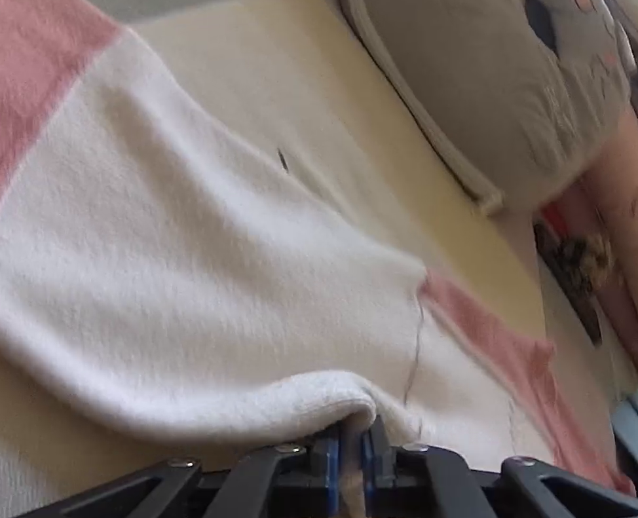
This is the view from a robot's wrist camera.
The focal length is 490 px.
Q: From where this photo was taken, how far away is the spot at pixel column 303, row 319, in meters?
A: About 0.172 m.
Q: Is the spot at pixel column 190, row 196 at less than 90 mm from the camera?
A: No.
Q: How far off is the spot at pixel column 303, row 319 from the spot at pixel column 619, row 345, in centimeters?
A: About 72.4 cm.
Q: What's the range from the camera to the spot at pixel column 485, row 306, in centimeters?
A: About 29.0 cm.
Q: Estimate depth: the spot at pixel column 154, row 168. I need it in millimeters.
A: About 149 mm.
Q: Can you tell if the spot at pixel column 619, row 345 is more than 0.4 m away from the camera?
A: Yes.
